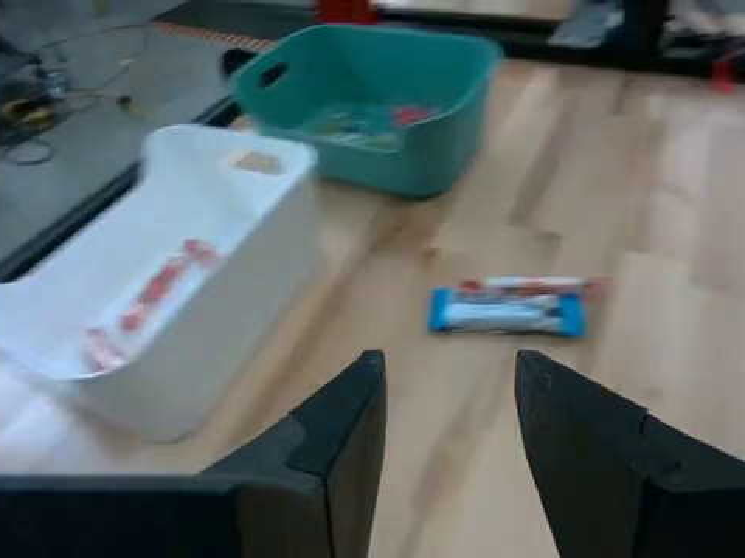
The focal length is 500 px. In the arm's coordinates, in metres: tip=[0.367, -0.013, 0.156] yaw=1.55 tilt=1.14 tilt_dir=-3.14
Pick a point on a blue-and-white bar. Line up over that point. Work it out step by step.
Blue-and-white bar: pixel (506, 312)
Spot straight below the gripper: below the picture
Error right in the picture ≈ 0.044 m
Error up in the picture ≈ 0.144 m
Picture right, in the arm's axes = (cos(yaw), sin(yaw)) = (cos(1.55), sin(1.55)) = (0.021, 1.000)
Picture up, in the arm's axes = (-sin(yaw), cos(yaw)) = (-1.000, 0.021)
Move = error right × picture right + error up × picture up = 0.044 × (0.021, 1.000) + 0.144 × (-1.000, 0.021) = (-0.143, 0.047) m
Target = tip + move = (0.367, -0.013) + (-0.143, 0.047) = (0.224, 0.034) m
Length of the move = √((-0.143)² + 0.047²) = 0.151 m
Already lined up (within 0.02 m)? 0.151 ≥ 0.02, so no
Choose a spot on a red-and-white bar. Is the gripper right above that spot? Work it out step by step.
Red-and-white bar: pixel (530, 287)
Spot straight below the gripper: below the picture
Error right in the picture ≈ 0.062 m
Error up in the picture ≈ 0.164 m
Picture right, in the arm's axes = (cos(yaw), sin(yaw)) = (cos(1.55), sin(1.55)) = (0.021, 1.000)
Picture up, in the arm's axes = (-sin(yaw), cos(yaw)) = (-1.000, 0.021)
Move = error right × picture right + error up × picture up = 0.062 × (0.021, 1.000) + 0.164 × (-1.000, 0.021) = (-0.163, 0.065) m
Target = tip + move = (0.367, -0.013) + (-0.163, 0.065) = (0.204, 0.052) m
Length of the move = √((-0.163)² + 0.065²) = 0.175 m
Lined up (within 0.02 m)? 0.175 ≥ 0.02, so no
